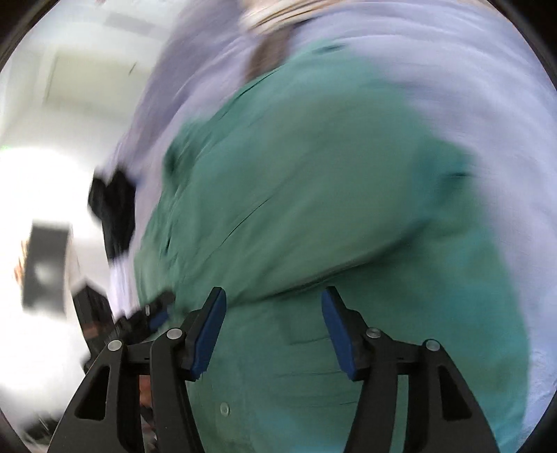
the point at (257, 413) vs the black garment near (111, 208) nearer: The point at (257, 413).
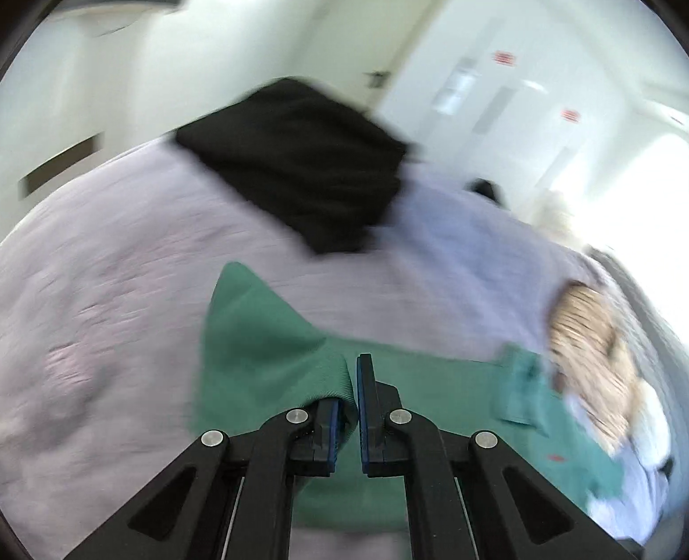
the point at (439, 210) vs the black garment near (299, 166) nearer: The black garment near (299, 166).
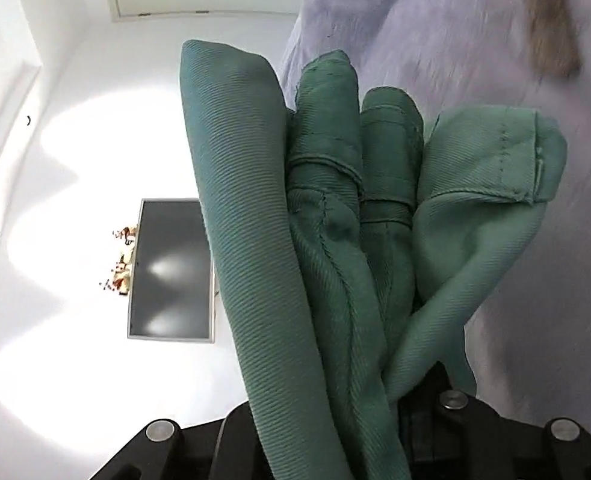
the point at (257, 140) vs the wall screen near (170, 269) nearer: The point at (257, 140).
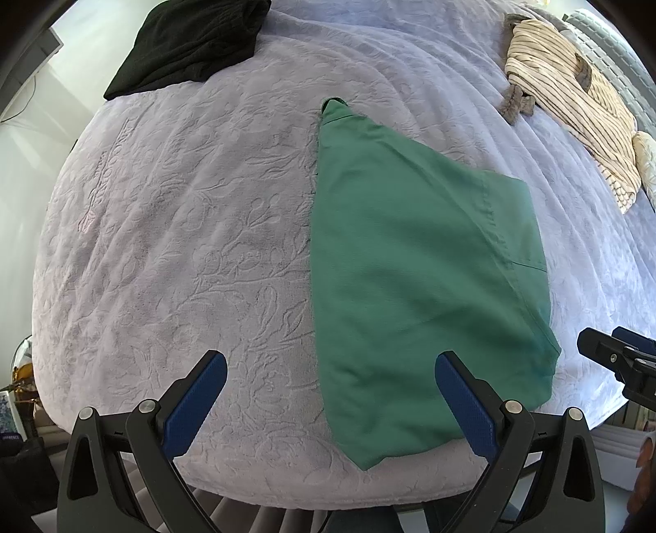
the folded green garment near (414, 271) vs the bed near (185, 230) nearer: The folded green garment.
